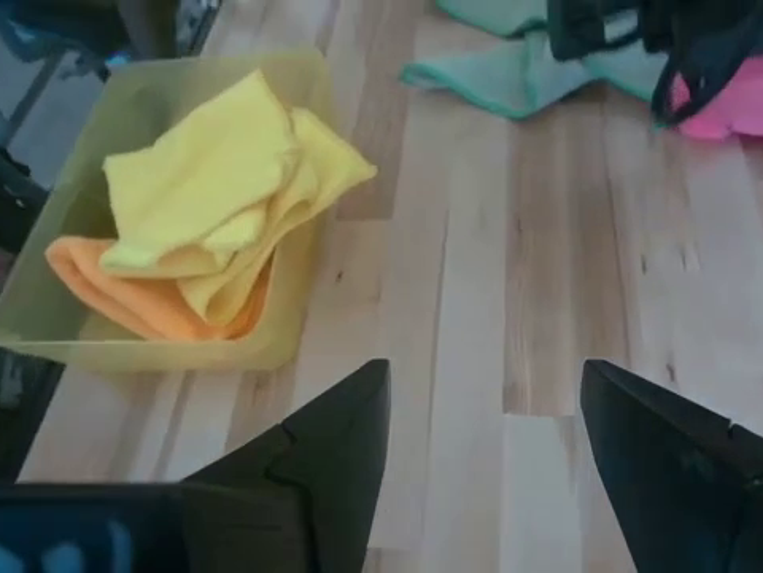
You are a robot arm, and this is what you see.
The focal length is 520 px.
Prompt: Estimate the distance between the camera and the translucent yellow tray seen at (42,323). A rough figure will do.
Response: 35 centimetres

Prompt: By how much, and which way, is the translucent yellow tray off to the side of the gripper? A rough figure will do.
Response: 28 centimetres left

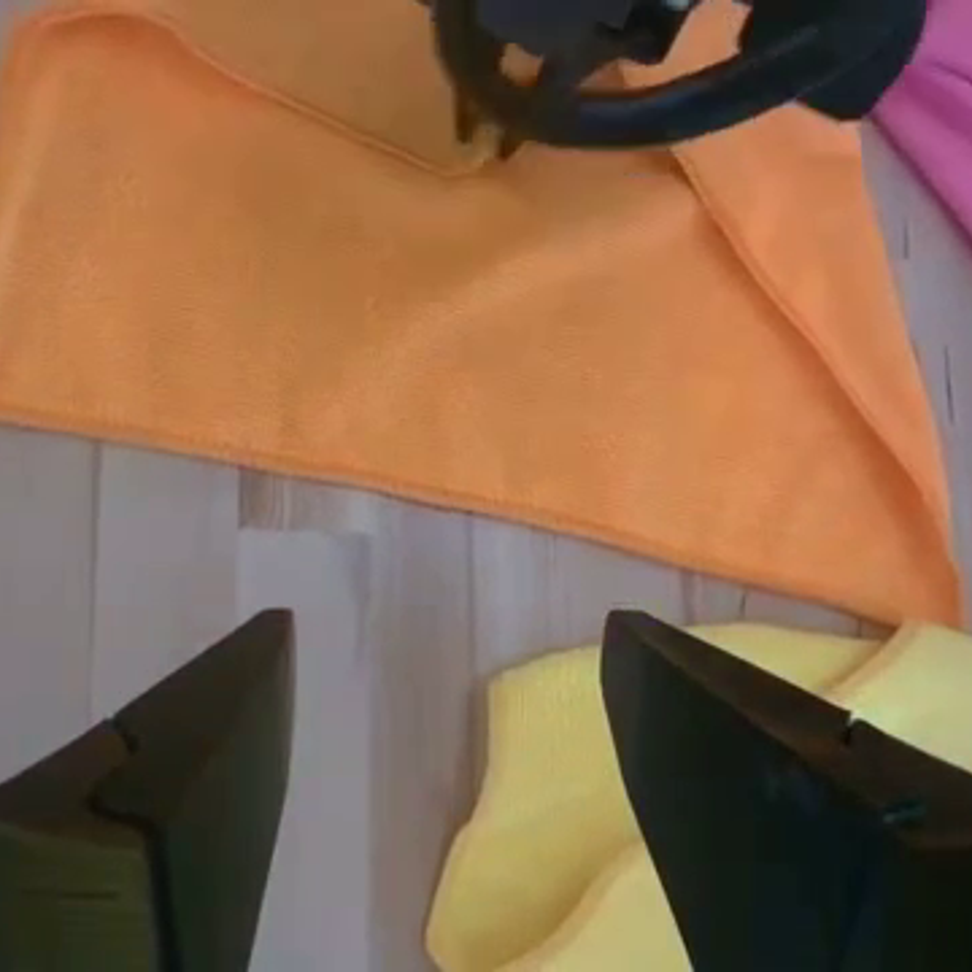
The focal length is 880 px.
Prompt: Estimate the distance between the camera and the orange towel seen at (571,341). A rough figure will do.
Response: 31 centimetres

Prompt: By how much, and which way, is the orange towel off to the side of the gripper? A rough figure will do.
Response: 6 centimetres right

